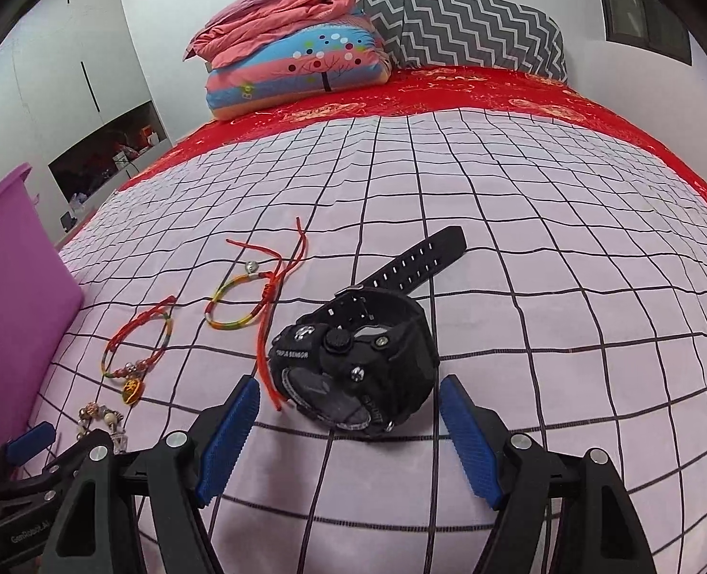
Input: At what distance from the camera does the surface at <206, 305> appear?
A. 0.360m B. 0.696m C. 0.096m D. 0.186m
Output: D
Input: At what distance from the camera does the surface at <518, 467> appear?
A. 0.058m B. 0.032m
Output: A
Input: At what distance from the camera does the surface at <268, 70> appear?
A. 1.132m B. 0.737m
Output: B
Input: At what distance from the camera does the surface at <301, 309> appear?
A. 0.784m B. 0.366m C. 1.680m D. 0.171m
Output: D
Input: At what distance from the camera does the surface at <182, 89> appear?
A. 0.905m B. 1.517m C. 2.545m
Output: B
